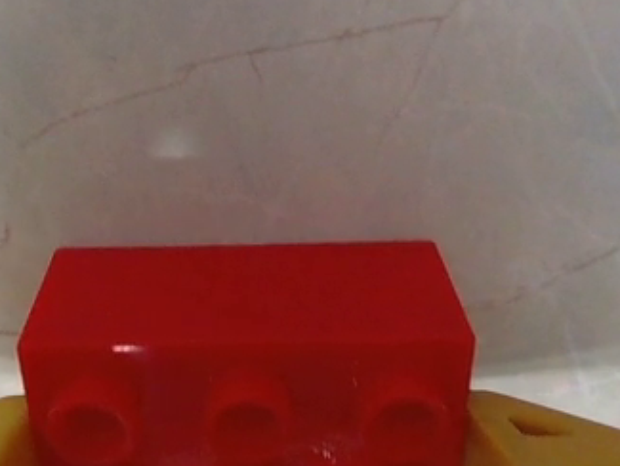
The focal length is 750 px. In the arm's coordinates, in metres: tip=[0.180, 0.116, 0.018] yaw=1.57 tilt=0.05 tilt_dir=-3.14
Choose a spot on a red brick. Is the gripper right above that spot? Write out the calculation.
Red brick: at (247, 409)
Going straight down, the gripper lands at: (245, 436)
Offset right in the picture ≈ 0.000 m
Offset up in the picture ≈ 0.013 m
Picture right, in the arm's axes = (cos(yaw), sin(yaw)) = (cos(1.57), sin(1.57)) = (0.001, 1.000)
Picture up, in the arm's axes = (-sin(yaw), cos(yaw)) = (-1.000, 0.001)
Move = offset right × picture right + offset up × picture up = 0.000 × (0.001, 1.000) + 0.013 × (-1.000, 0.001) = (-0.013, 0.000) m
Target = tip + move = (0.180, 0.116) + (-0.013, 0.000) = (0.167, 0.116) m
Distance to move = √((-0.013)² + 0.000²) = 0.013 m
Lined up (within 0.02 m)? 0.013 < 0.02, so yes
